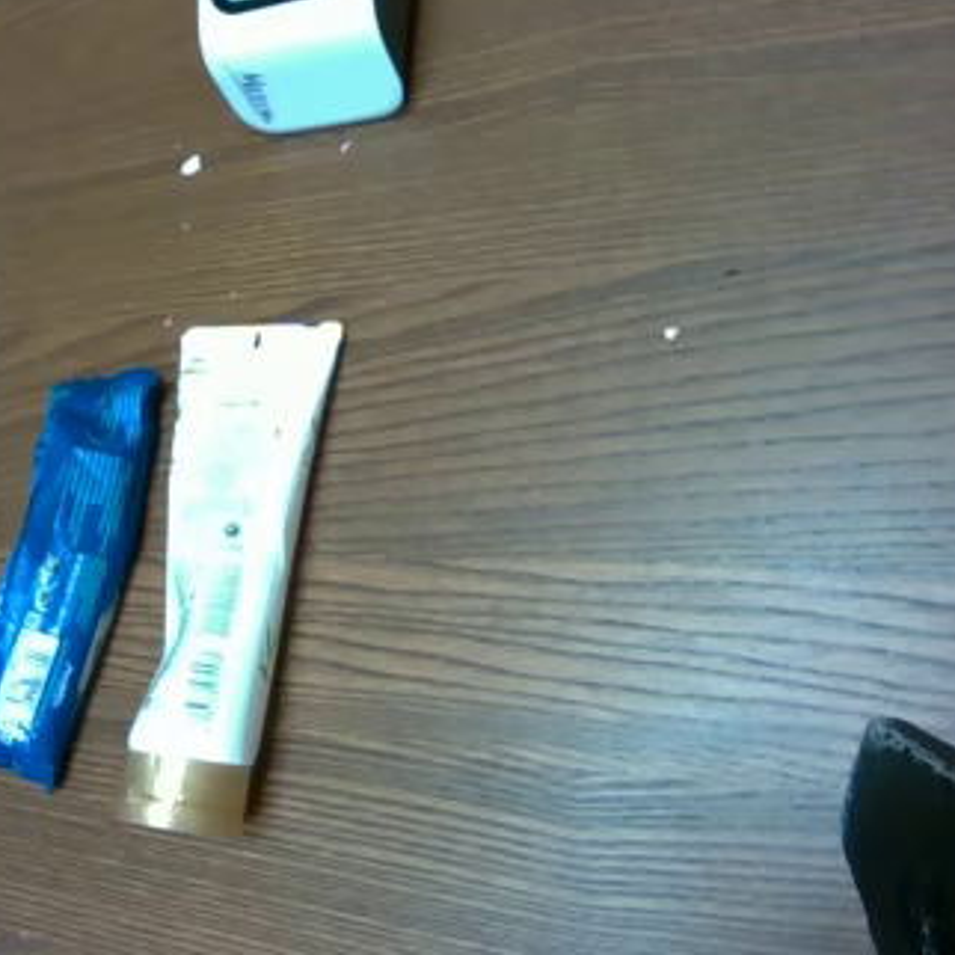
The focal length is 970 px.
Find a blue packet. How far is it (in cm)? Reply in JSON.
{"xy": [66, 570], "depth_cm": 41.1}
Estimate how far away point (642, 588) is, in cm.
34.4
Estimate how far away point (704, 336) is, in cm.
36.5
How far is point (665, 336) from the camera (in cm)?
37.1
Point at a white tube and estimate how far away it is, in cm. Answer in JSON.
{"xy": [256, 366], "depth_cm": 42.8}
